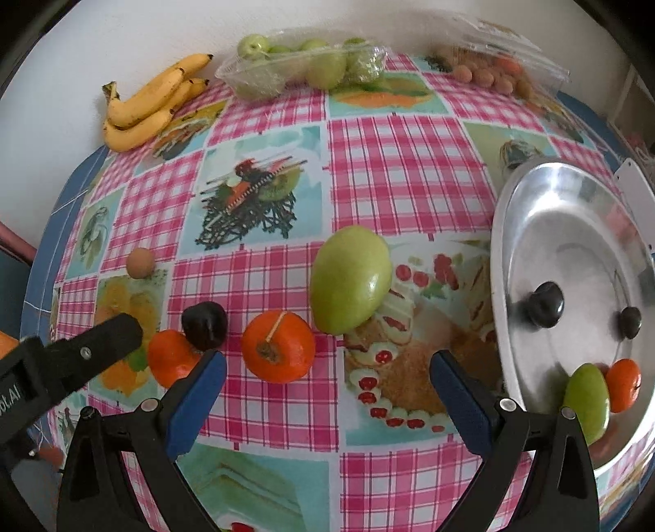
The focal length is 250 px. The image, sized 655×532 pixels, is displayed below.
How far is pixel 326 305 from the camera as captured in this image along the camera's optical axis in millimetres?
112

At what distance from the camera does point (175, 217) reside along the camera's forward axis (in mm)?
186

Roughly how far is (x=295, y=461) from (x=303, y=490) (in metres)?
0.020

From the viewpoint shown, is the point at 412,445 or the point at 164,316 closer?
the point at 412,445

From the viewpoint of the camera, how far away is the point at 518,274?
4.93 inches

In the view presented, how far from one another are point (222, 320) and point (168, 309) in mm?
62

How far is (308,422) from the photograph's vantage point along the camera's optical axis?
4.77 inches

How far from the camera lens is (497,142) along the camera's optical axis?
0.162 metres

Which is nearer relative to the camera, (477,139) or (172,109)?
(477,139)

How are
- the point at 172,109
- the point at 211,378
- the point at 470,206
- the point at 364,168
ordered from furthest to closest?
the point at 172,109 → the point at 364,168 → the point at 470,206 → the point at 211,378

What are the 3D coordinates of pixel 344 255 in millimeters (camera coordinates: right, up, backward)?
(8, 12, -111)

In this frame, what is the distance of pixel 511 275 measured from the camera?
0.125 metres

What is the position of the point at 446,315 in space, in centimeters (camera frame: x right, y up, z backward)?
(6.8, -1.9, -12.9)

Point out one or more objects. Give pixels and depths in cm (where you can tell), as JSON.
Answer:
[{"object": "green fruit", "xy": [349, 285], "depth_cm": 10.9}, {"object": "desk", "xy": [409, 172], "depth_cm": 16.3}, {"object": "plum", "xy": [204, 326], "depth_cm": 12.4}, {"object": "steel tray", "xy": [573, 228]}]

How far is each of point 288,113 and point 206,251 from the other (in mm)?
156

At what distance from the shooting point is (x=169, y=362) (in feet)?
0.375

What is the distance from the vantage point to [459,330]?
0.410 feet

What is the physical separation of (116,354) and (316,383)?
10.3cm
